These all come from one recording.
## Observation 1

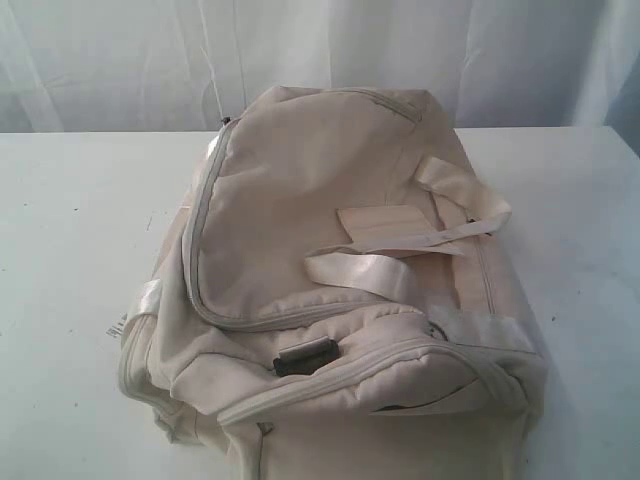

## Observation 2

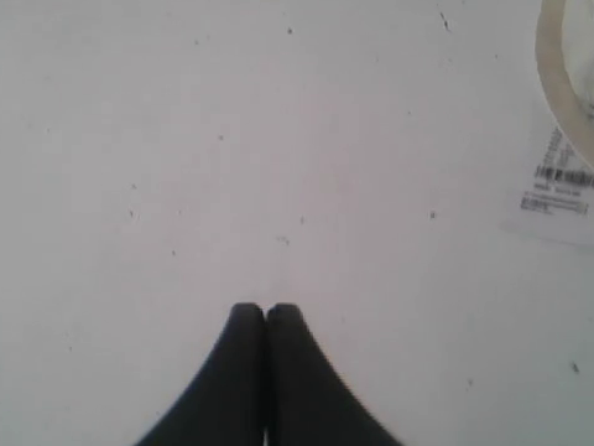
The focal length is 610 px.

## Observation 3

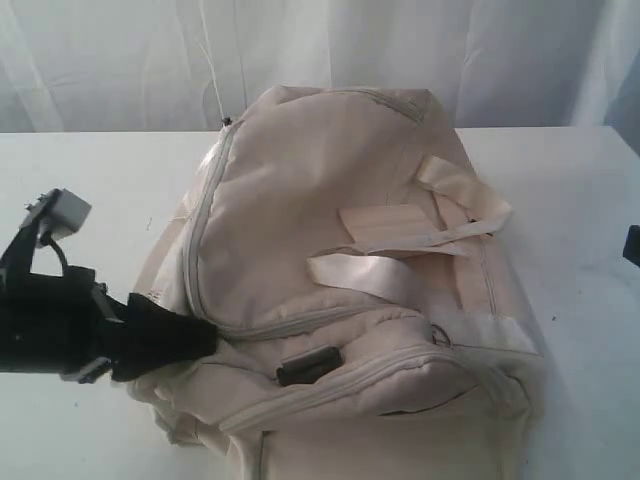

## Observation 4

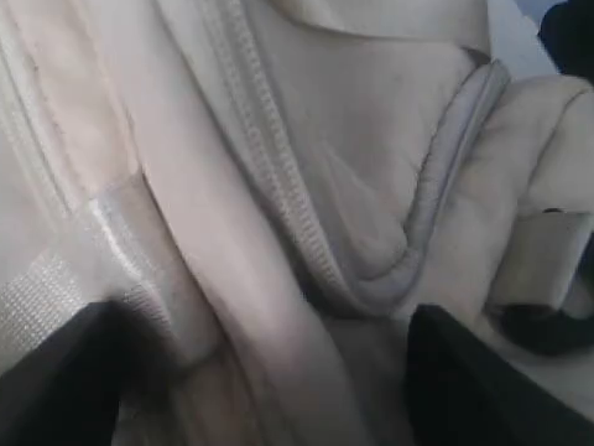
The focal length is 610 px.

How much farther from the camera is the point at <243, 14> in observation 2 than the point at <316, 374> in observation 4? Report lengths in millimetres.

377mm.

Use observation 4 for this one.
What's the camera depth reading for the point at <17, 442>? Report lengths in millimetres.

73mm.

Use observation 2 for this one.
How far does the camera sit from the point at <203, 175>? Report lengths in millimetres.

349mm.

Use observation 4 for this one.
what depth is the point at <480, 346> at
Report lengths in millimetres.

102mm.

